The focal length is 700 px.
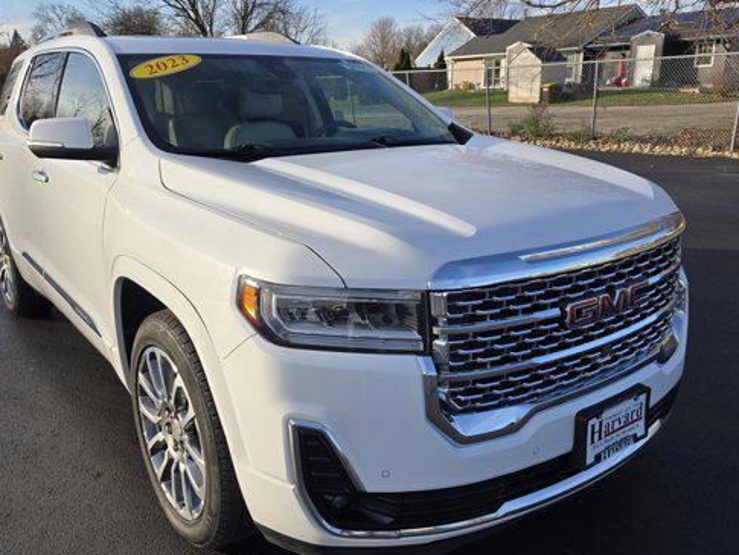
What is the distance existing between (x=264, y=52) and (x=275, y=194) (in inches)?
68.7

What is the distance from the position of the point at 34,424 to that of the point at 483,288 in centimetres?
271

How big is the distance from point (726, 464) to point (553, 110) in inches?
981

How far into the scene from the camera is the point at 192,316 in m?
2.17

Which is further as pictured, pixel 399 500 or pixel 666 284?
pixel 666 284

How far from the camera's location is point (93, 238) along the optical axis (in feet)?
9.92

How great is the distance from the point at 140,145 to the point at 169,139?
13 centimetres

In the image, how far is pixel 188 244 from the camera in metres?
2.25

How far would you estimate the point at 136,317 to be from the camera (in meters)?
2.87

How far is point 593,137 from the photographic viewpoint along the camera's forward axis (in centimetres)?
1593

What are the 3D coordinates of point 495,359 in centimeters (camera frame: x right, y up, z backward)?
(36, -24, -202)

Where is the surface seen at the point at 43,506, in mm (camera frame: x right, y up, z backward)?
(-1354, -952, -2840)

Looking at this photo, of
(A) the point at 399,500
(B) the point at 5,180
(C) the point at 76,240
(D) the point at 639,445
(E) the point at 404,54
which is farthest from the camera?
(E) the point at 404,54

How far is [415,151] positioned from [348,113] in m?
0.70

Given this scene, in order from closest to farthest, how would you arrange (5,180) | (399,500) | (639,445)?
1. (399,500)
2. (639,445)
3. (5,180)

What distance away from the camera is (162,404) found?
2.59 meters

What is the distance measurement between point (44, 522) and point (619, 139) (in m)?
14.9

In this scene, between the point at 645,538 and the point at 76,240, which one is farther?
the point at 76,240

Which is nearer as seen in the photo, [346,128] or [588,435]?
[588,435]

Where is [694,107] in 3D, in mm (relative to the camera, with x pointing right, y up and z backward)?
(11391, 5966, -24830)

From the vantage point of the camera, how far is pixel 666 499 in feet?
9.37

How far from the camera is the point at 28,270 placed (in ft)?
14.4

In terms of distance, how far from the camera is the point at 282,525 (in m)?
2.04
